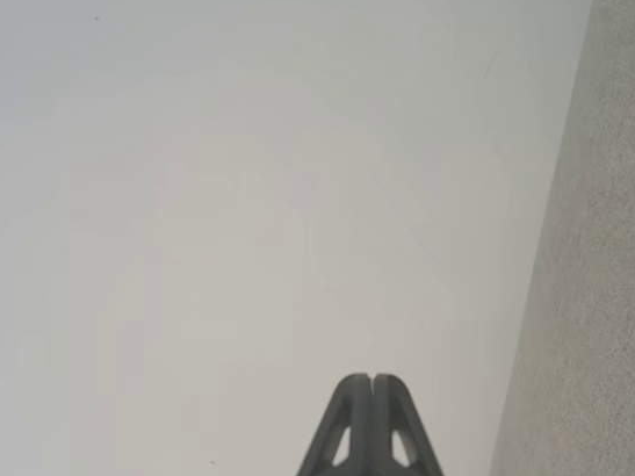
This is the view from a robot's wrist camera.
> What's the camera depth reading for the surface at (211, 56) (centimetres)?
47.3 cm
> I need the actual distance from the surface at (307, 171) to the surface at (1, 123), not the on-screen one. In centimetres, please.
24.7 cm
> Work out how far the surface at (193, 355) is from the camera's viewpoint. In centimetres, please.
54.6 cm
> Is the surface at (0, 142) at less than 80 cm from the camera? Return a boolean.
true
